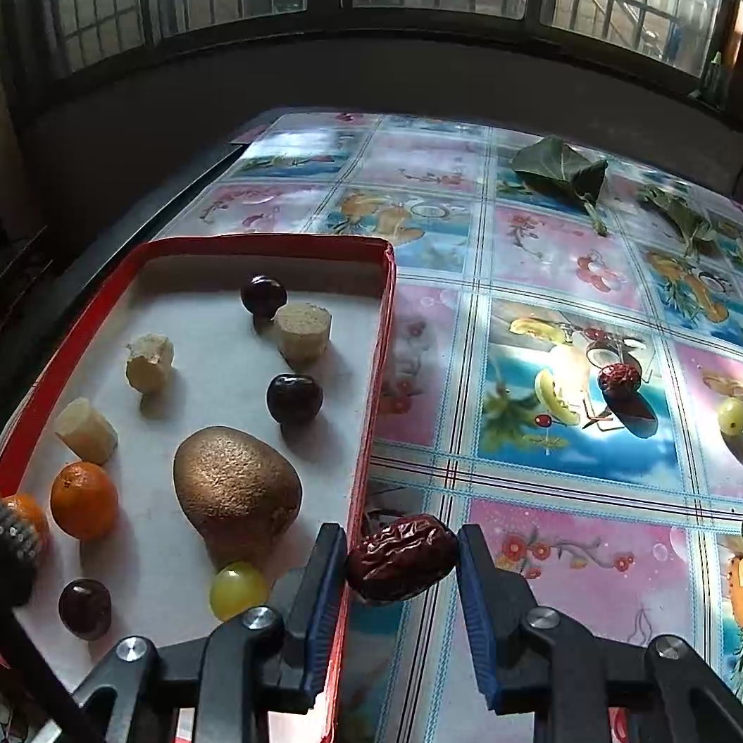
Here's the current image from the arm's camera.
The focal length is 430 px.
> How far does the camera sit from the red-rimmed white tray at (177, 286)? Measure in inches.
11.0 in
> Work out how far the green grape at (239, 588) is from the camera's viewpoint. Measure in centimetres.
14.8 cm
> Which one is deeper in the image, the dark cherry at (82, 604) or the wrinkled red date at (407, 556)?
the dark cherry
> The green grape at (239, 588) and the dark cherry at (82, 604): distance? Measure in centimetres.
7.5 cm
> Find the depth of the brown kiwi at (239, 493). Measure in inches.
6.0 in
